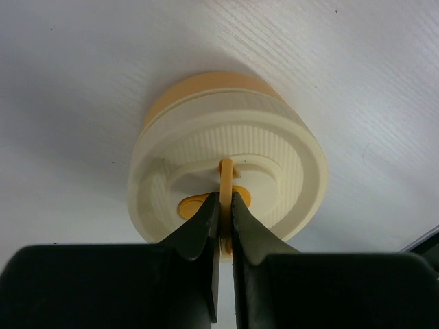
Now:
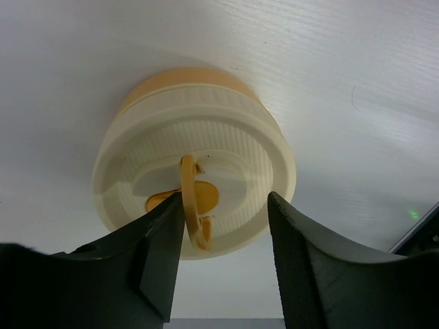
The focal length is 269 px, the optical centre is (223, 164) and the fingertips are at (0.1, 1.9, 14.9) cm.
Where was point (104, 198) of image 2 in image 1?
[138, 200]
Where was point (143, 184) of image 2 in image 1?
[177, 187]
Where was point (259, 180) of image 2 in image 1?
[289, 187]
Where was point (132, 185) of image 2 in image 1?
[167, 187]
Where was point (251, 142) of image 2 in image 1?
[288, 149]
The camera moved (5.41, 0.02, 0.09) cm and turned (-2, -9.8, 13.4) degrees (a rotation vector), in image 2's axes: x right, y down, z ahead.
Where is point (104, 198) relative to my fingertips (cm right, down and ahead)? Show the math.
Same point in image 1: (138, 200)
Lens distortion: small
Corrected for the turn = (138, 200) rotated by (2, 9.8, -13.4) degrees = (195, 202)
Parallax in x = 195 − 104 = 91 px
Pixels from centre = 195 − 223 = -28 px
Depth = (focal length × move right − pixels from centre × move ahead) / parallax = (269 × 5.41 − (-28) × 0.09) / 91 = (1455.29 − (-2.52)) / 91 = 1457.81 / 91 = 16.0 cm
Right of the camera = (x − centre x) × depth / focal length = (104 − 223) × 16.0 / 269 = -7.1 cm
Down from the camera = (y − centre y) × depth / focal length = (198 − 164) × 16.0 / 269 = 2.0 cm
Offset = (right, down, depth) − fingertips = (-7.1, 2.0, 16.0) − (0.1, 1.9, 14.9) = (-7.2, 0.1, 1.1) cm
Is that point where the fingertips would close? no
